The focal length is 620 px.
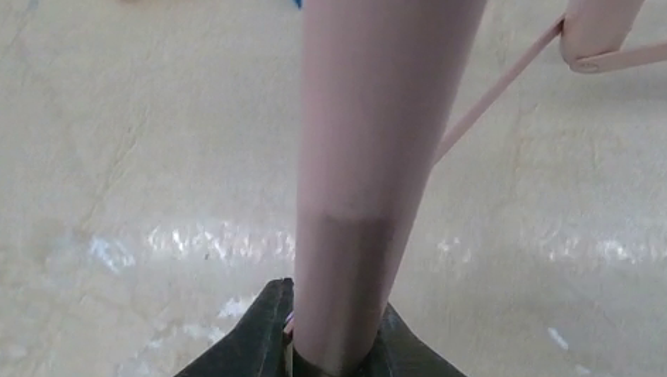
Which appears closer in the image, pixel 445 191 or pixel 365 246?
pixel 365 246

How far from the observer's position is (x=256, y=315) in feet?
0.382

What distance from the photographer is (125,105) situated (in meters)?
0.283

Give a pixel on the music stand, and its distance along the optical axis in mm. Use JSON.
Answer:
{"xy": [386, 45], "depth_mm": 51}

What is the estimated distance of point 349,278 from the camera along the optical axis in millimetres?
81

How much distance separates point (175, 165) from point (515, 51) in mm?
150

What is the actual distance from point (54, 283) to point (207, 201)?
8.5cm

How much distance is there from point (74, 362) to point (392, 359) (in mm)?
224

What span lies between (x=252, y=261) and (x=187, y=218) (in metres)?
0.036

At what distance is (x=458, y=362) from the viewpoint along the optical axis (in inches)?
9.03

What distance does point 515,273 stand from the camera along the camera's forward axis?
0.751 ft

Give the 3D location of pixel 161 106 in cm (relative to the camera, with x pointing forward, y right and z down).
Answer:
(27.8, -7.7, -3.7)

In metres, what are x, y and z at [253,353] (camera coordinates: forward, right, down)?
(0.095, -0.013, 0.026)

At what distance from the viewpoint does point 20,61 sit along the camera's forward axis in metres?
0.302

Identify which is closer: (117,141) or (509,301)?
(509,301)

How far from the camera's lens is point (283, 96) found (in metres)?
0.264

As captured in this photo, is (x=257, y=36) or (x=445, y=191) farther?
(x=257, y=36)

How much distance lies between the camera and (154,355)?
0.262m
